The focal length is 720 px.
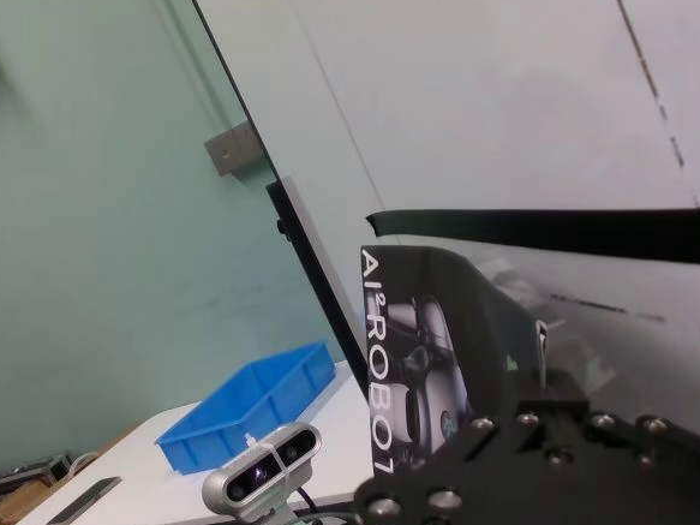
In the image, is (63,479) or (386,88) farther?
(63,479)

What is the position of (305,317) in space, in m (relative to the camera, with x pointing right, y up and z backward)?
(-0.104, -0.130, -1.702)

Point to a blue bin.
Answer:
(251, 403)

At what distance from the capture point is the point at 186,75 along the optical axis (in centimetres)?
159.2

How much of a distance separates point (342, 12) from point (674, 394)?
0.750ft

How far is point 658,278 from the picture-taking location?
204 mm

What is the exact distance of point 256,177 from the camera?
1.613 m

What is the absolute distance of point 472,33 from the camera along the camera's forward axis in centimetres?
24.4

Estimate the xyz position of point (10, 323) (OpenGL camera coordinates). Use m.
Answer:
(-0.979, -0.177, -2.122)

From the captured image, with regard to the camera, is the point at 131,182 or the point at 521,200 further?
the point at 131,182

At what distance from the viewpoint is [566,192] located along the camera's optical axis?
230mm

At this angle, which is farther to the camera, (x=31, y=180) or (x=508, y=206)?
(x=31, y=180)

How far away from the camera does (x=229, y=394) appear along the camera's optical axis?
64.30 inches

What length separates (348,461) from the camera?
115.0 centimetres

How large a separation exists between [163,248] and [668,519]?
1760 mm

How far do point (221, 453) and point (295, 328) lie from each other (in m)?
0.424

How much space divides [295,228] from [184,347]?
118.2cm

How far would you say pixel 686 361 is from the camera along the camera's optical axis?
8.33 inches
